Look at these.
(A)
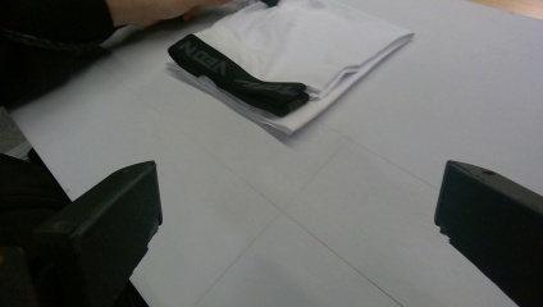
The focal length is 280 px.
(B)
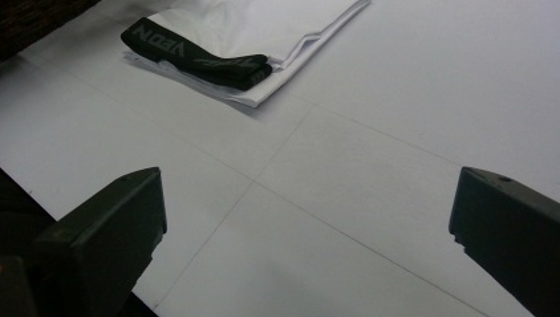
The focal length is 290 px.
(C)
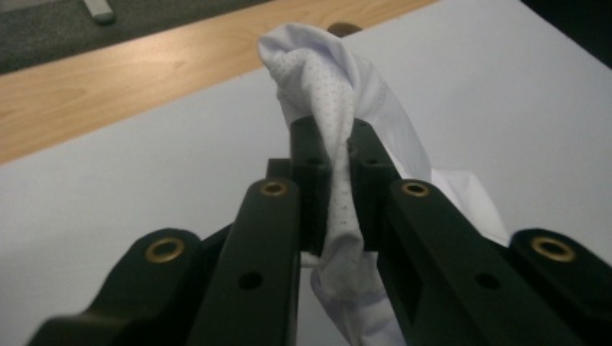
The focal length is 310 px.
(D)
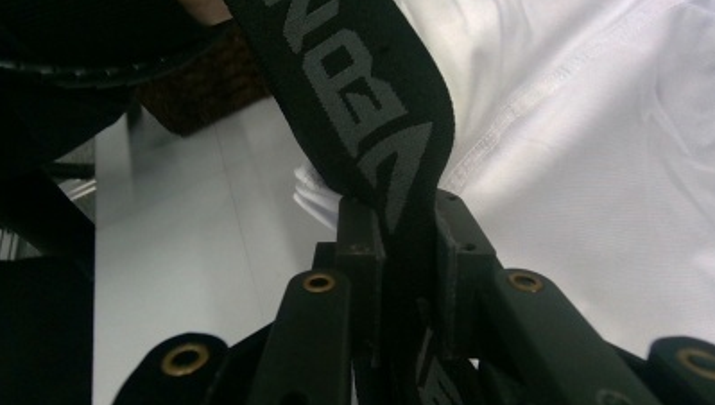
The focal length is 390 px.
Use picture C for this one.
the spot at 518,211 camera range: 25.0 cm
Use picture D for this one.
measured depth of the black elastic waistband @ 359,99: 8.0 cm
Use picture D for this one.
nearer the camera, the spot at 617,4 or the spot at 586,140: the spot at 586,140
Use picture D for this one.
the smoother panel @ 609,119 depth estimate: 23.2 cm
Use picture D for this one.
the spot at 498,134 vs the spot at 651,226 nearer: the spot at 651,226
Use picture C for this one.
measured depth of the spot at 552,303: 5.5 cm
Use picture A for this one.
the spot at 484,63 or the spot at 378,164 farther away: the spot at 484,63
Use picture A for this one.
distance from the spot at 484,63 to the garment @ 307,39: 19.5 cm
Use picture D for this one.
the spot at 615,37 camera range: 25.8 cm
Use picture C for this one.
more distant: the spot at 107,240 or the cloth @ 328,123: the spot at 107,240
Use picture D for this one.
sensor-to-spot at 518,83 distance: 25.7 cm
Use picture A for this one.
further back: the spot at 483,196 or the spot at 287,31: the spot at 287,31
